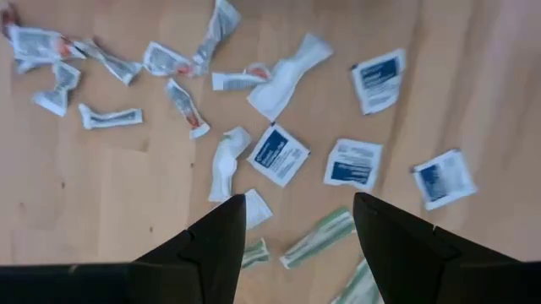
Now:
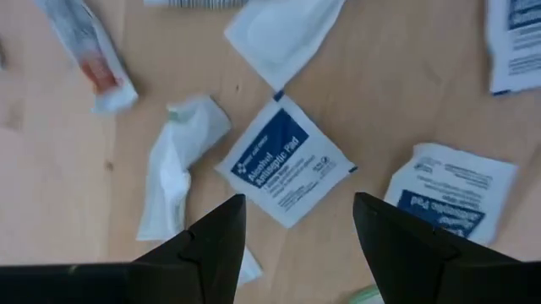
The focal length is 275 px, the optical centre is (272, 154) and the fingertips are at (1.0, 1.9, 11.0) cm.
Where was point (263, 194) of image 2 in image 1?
[269, 171]
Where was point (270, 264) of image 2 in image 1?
[275, 208]
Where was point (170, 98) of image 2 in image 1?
[224, 129]
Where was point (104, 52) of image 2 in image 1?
[194, 112]
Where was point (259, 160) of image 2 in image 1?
[266, 153]
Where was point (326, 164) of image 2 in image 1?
[297, 152]
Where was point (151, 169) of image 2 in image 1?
[214, 164]
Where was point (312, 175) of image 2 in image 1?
[291, 158]
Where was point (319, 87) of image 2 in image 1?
[290, 118]
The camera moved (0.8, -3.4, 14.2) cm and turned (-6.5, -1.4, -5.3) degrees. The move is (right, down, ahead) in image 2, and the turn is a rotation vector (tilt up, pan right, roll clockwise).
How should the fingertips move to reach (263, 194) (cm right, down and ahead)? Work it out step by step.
Match in image 1: (269, 171)
Lens distortion: small
Corrected for the turn = (269, 171) rotated by (6.5, 1.4, 5.3) degrees = (276, 140)
Parallax in y = 140 - 194 = -54 px
Pixels from centre = 140 - 154 = -14 px
Depth = (focal length · move down - pixels from centre · move ahead) / parallax = (275 · (-3.4) - (-14) · 14.2) / (-54) = (-935 - (-198.8)) / (-54) = -736.2 / (-54) = 13.6 cm
Right of the camera = (x - centre x) · depth / focal length = (263 - 272) · 13.6 / 275 = -0.4 cm
Down from the camera = (y - centre y) · depth / focal length = (194 - 154) · 13.6 / 275 = 2.0 cm
Offset = (right, down, depth) - fingertips = (-0.4, 2.0, 13.6) - (1.0, 1.9, 11.0) = (-1.4, 0.1, 2.6) cm
Between the fingers? no
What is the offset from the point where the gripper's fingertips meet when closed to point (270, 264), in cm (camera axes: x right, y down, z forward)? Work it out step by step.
Match in image 1: (275, 208)
Lens distortion: small
Corrected for the turn = (275, 208) rotated by (6.5, 1.4, 5.3) degrees = (278, 177)
Parallax in y = 177 - 264 = -87 px
Pixels from centre = 177 - 154 = 23 px
Depth = (focal length · move down - pixels from centre · move ahead) / parallax = (275 · (-3.4) - 23 · 14.2) / (-87) = (-935 - 326.6) / (-87) = -1261.6 / (-87) = 14.5 cm
Right of the camera = (x - centre x) · depth / focal length = (270 - 272) · 14.5 / 275 = -0.1 cm
Down from the camera = (y - centre y) · depth / focal length = (264 - 154) · 14.5 / 275 = 5.8 cm
Offset = (right, down, depth) - fingertips = (-0.1, 5.8, 14.5) - (1.0, 1.9, 11.0) = (-1.1, 3.9, 3.5) cm
Between the fingers? no
